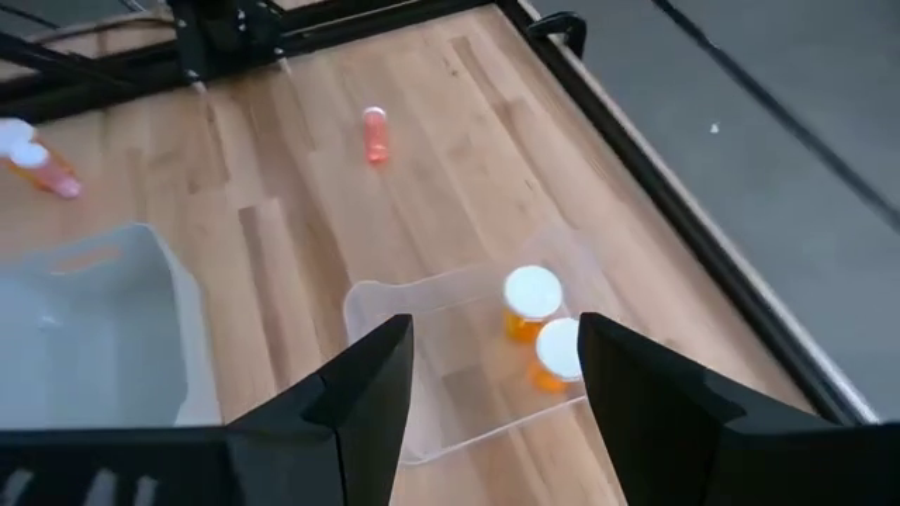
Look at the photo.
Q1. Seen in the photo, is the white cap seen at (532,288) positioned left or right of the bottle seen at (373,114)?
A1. right

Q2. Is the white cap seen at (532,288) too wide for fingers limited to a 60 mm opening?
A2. no

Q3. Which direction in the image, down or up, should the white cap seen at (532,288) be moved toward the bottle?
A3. up

